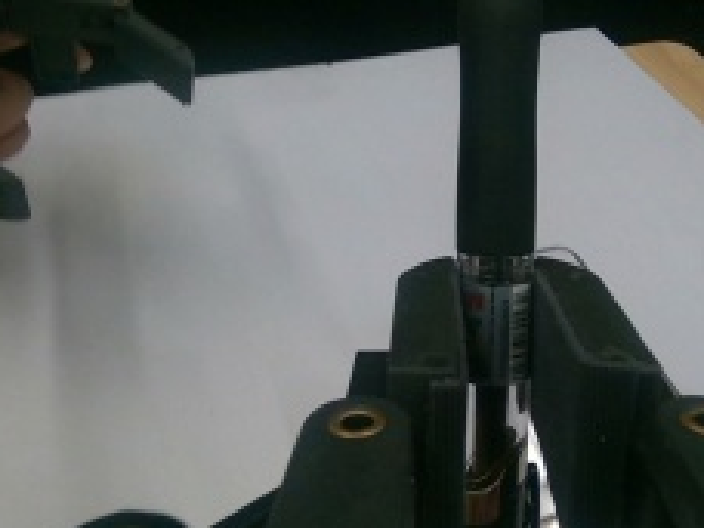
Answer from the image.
- the spot at pixel (319, 94) distance from viewpoint: 50.5 centimetres
- the spot at pixel (328, 137) distance from viewpoint: 46.6 centimetres
- nearest to cam (the spot at pixel (134, 88)|the spot at pixel (155, 344)): The spot at pixel (155, 344)
- deeper object, the spot at pixel (10, 331) vs the spot at pixel (409, 63): The spot at pixel (409, 63)
- lens-to-spot at pixel (174, 267) distance: 37.9 centimetres
- dist the spot at pixel (319, 94) to the spot at pixel (409, 63): 8.5 centimetres
